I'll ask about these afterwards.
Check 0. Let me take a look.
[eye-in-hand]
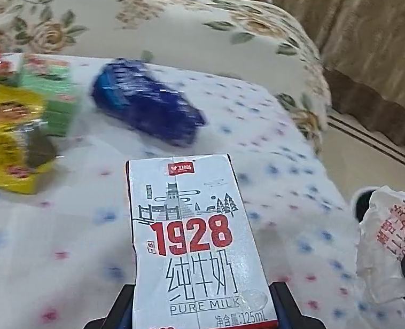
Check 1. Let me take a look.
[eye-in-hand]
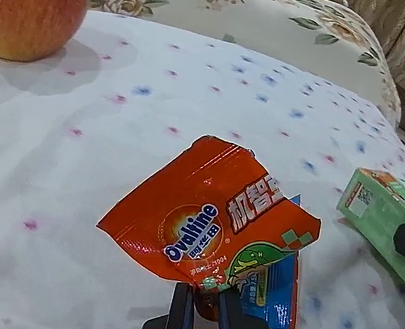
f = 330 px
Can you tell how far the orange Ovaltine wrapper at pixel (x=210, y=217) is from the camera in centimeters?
11
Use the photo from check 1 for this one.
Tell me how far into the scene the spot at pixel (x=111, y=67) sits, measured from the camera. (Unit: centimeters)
25
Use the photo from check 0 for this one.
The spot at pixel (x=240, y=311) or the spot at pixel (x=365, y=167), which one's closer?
spot at pixel (x=240, y=311)
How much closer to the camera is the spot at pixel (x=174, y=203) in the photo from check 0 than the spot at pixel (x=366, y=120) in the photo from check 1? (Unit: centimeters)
22
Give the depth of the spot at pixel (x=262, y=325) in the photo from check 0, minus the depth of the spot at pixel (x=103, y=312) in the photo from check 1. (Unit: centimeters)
-2
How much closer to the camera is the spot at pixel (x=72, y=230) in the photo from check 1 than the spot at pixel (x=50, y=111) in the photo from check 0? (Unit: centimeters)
9
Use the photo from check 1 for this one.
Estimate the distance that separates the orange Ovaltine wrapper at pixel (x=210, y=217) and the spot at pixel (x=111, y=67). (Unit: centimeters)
19
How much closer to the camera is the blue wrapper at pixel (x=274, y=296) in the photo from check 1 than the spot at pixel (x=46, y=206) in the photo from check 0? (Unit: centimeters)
7
